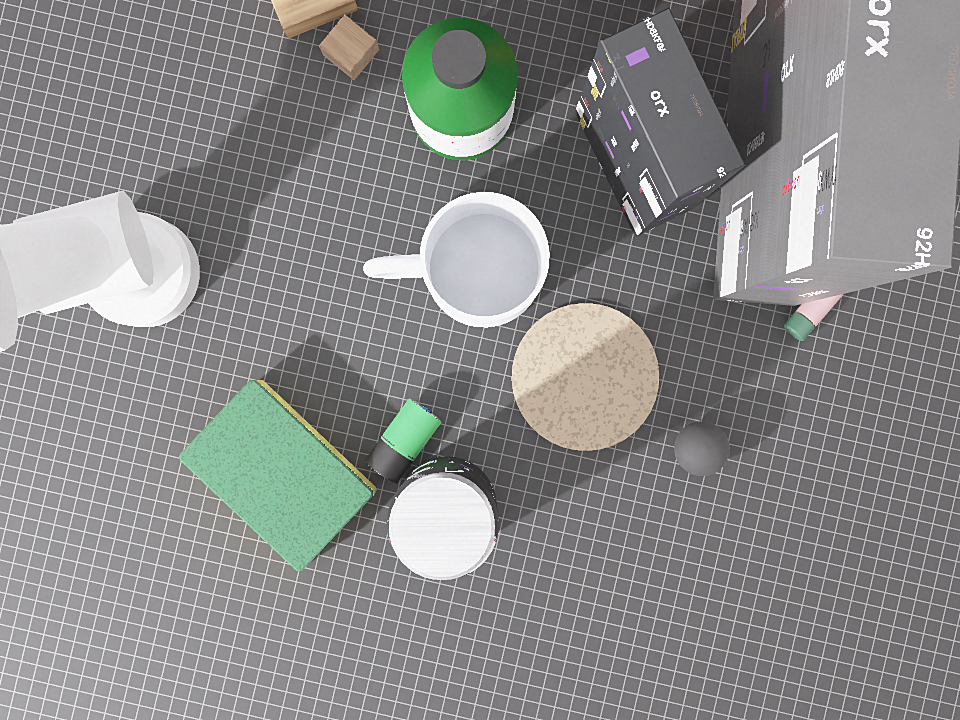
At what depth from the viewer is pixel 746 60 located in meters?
0.815

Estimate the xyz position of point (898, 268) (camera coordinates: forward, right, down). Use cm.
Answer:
(59.9, 18.9, -4.1)

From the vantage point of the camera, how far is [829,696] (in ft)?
2.842

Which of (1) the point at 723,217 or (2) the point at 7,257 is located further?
(1) the point at 723,217

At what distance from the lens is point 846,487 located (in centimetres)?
86.9

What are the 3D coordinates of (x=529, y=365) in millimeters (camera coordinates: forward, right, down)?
(866, 32, 4)

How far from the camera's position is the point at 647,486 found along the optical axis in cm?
86.9

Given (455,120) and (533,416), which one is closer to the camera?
(455,120)

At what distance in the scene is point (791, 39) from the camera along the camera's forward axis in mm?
691

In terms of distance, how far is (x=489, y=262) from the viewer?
0.867m

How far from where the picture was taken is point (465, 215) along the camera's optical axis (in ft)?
2.812

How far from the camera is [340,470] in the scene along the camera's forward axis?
83.6 cm

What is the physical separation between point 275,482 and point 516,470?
156 millimetres

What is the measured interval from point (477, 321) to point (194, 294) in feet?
0.656

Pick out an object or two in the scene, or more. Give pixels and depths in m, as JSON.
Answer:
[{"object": "box", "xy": [655, 123], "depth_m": 0.686}, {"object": "ball", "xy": [701, 448], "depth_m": 0.834}]

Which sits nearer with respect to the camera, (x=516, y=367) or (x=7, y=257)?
(x=7, y=257)

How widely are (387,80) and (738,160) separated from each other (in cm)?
28.2

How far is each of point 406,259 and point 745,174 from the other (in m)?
0.208
